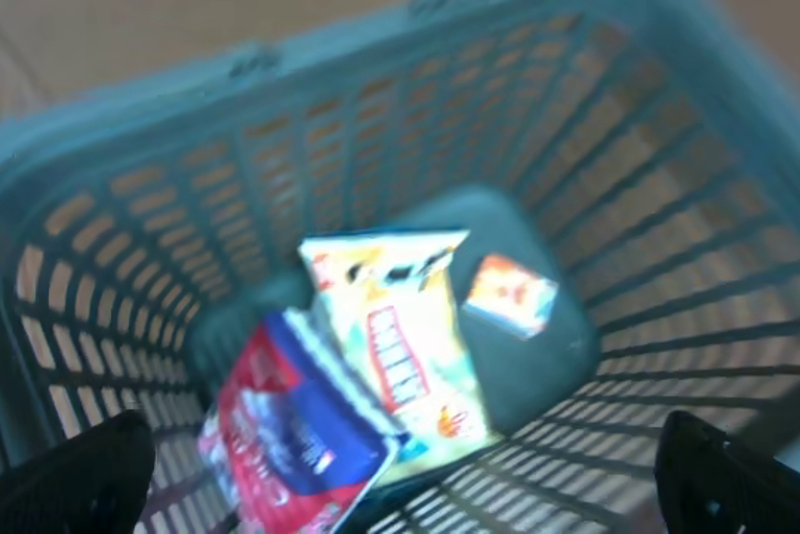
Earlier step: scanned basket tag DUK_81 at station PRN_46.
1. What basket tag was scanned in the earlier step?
The basket tag scanned was DUK_81.
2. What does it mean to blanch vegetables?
Boil briefly, then cool in iced water
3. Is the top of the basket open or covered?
Open
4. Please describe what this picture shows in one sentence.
A slightly blurry view down into a plastic basket with slotted sides, holding a few colourful packets, with dark gripper tips at the lower corners.
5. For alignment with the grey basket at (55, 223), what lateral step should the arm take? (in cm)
16.7 cm left
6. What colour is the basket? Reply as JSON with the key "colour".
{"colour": "blue-grey"}
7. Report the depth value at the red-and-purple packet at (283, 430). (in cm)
31.2 cm
